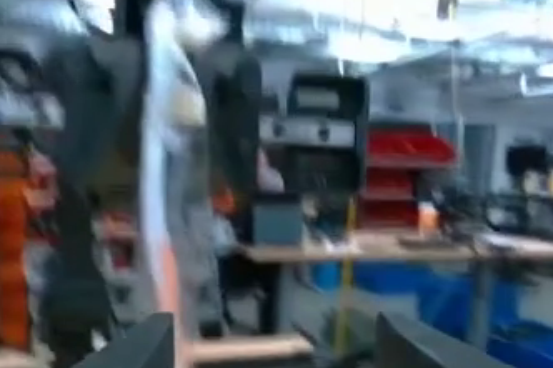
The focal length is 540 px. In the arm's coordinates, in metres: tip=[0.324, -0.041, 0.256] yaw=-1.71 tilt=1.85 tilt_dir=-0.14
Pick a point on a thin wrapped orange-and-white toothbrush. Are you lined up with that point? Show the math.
Thin wrapped orange-and-white toothbrush: pixel (167, 273)
Where the gripper would land if it went straight down: below the image
Gap right in the image: about -0.028 m
Gap up in the image: about 0.073 m
Image right, in the arm's axes = (cos(yaw), sin(yaw)) = (cos(-1.71), sin(-1.71)) = (-0.139, -0.990)
Image up, in the arm's axes = (-sin(yaw), cos(yaw)) = (0.990, -0.139)
Move = gap right * image right + gap up * image up = -0.028 * (-0.139, -0.990) + 0.073 * (0.990, -0.139) = (0.076, 0.018) m
Goal = tip + move = (0.324, -0.041) + (0.076, 0.018) = (0.400, -0.023) m
Length of the move = sqrt(0.076^2 + 0.018^2) = 0.078 m
Lined up (within 0.02 m)? 0.078 >= 0.02, so no
